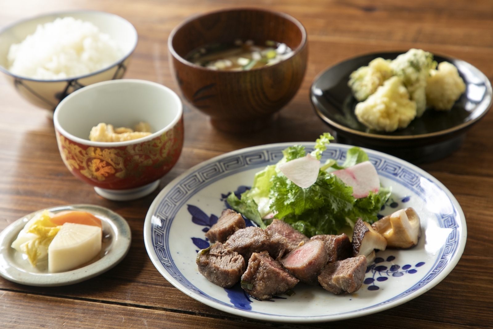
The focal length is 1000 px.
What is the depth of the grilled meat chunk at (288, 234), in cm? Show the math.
Opposite edges: (274, 218), (295, 248)
Actual size: about 2.9 cm
Size in pixels = sqrt((295 - 274)^2 + (248 - 218)^2) = 37 px
Distance = focal length * actual size / size in pixels = 1000 * 2.9 / 37 = 78.4 cm
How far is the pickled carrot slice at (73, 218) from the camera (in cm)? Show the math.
Opposite edges: (50, 218), (101, 222)
Actual size: about 4.0 cm
Size in pixels = sqrt((101 - 50)^2 + (222 - 218)^2) = 51 px
Distance = focal length * actual size / size in pixels = 1000 * 4.0 / 51 = 78.4 cm
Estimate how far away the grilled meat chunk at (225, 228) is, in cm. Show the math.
Opposite edges: (208, 238), (240, 214)
Actual size: about 3.2 cm
Size in pixels = sqrt((240 - 208)^2 + (238 - 214)^2) = 40 px
Distance = focal length * actual size / size in pixels = 1000 * 3.2 / 40 = 80.0 cm
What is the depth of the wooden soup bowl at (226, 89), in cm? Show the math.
Opposite edges: (170, 65), (307, 65)
Actual size: about 12.0 cm
Size in pixels = 307 - 170 = 137 px
Distance = focal length * actual size / size in pixels = 1000 * 12.0 / 137 = 87.6 cm
